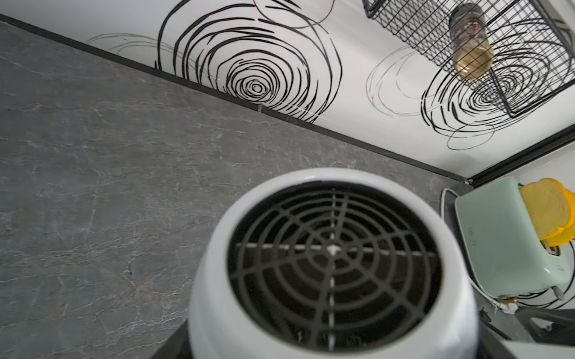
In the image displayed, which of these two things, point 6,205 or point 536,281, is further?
point 536,281

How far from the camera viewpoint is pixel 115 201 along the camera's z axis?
374 mm

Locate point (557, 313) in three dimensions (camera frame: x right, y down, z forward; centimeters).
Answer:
(28.6, 13.3, 27.5)

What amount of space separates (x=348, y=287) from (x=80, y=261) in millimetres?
356

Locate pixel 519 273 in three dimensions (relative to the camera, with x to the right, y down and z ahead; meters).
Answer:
(0.477, 0.181, 0.540)

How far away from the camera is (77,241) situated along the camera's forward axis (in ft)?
1.130

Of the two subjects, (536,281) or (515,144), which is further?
(515,144)

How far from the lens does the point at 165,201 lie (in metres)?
0.399

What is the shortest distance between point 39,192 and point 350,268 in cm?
38.9

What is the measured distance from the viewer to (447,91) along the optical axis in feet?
1.815

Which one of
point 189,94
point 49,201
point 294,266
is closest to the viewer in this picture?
point 294,266

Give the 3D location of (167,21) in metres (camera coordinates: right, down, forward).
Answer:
(-0.171, -0.217, 0.429)

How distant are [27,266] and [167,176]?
5.96 inches

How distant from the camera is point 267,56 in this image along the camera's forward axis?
1.581ft

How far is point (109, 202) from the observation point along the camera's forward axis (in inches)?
14.63

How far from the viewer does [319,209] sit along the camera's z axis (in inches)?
3.36

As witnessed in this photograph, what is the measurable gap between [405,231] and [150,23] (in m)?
0.479

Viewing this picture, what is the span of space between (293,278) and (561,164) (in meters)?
0.957

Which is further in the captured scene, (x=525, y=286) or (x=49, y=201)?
(x=525, y=286)

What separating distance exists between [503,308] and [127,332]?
2.433 feet

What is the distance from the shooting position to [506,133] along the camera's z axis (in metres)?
0.674

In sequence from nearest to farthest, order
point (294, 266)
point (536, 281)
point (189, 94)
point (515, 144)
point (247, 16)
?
1. point (294, 266)
2. point (247, 16)
3. point (189, 94)
4. point (536, 281)
5. point (515, 144)

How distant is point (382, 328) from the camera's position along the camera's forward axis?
62 mm
